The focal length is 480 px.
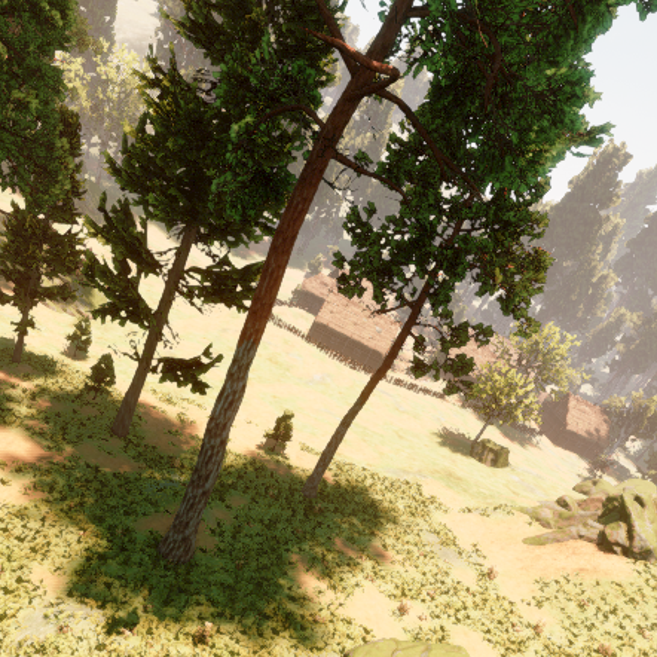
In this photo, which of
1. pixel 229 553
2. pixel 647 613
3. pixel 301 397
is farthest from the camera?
pixel 301 397

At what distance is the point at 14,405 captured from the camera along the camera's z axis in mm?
26498

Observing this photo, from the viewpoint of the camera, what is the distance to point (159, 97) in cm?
2503

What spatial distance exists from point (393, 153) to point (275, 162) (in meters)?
6.27

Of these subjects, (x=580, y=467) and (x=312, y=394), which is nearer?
(x=312, y=394)

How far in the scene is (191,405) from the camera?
37.7 metres

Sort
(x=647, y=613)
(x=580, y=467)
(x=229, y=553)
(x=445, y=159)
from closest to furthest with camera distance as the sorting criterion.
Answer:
(x=445, y=159), (x=229, y=553), (x=647, y=613), (x=580, y=467)

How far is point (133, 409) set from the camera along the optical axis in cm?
2844

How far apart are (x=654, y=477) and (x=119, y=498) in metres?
78.2

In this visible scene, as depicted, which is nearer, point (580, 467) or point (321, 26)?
point (321, 26)

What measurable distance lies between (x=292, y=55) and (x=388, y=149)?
242 inches

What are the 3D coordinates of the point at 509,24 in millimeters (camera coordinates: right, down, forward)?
(5245, -8773, 15328)

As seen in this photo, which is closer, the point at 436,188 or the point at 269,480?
the point at 436,188

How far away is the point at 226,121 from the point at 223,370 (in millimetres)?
28672

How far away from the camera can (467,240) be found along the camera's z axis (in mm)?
22159

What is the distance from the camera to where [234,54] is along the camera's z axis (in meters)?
18.9

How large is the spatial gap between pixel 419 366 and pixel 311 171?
14.6 m

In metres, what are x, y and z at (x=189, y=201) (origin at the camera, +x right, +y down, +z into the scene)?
(-6.44, -5.70, 22.43)

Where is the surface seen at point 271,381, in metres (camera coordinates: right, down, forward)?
(-6.16, 5.82, 49.95)

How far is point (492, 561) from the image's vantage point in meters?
28.4

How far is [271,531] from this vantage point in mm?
24487

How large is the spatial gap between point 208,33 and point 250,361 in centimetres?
1535

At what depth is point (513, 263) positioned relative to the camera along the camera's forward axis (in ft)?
85.0
